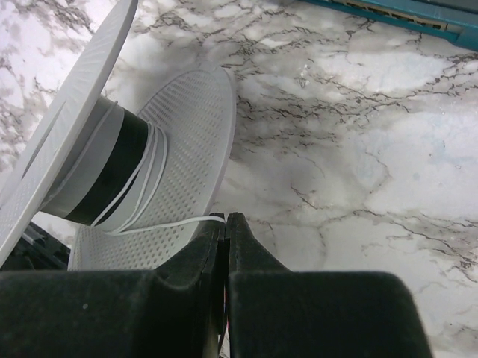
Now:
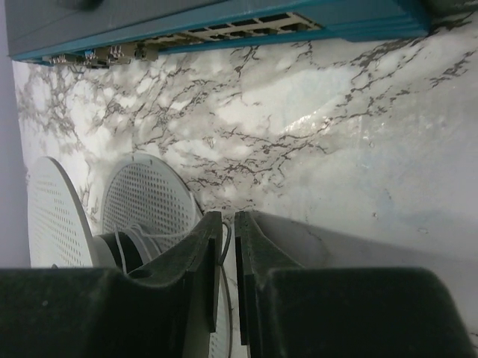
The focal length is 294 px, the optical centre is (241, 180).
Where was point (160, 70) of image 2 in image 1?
[254, 4]
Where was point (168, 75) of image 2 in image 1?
[265, 12]
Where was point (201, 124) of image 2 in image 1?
[295, 65]
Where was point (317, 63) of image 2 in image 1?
[421, 50]
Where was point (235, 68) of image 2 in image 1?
[346, 31]
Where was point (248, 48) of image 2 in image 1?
[364, 19]
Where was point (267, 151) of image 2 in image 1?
[358, 101]
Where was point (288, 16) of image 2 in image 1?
[442, 21]
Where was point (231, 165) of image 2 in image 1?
[320, 105]
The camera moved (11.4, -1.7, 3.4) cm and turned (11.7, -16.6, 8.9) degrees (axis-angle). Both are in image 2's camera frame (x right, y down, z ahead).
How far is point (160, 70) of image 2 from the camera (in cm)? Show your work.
Match in image 1: (254, 4)
Lens distortion: small
Without the rotation = (254, 4) rotated by (-11.7, 16.6, -8.9) degrees = (315, 66)
Shift in x = 315 - 160 = 155 px
Pixels from centre = 315 - 241 = 74 px
Depth = (focal length × move right - pixels from centre × move ahead) / shift = (294 × 11.4 - 74 × 3.4) / 155 = (3351.6 - 251.6) / 155 = 3100 / 155 = 20.0 cm
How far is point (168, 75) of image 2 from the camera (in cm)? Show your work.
Match in image 1: (265, 12)
Lens distortion: small
Without the rotation = (265, 12) rotated by (-11.7, 16.6, -8.9) degrees = (327, 70)
Shift in x = 327 - 168 = 159 px
Pixels from centre = 327 - 241 = 86 px
Depth = (focal length × move right - pixels from centre × move ahead) / shift = (294 × 11.4 - 86 × 3.4) / 159 = (3351.6 - 292.4) / 159 = 3059.2 / 159 = 19.2 cm
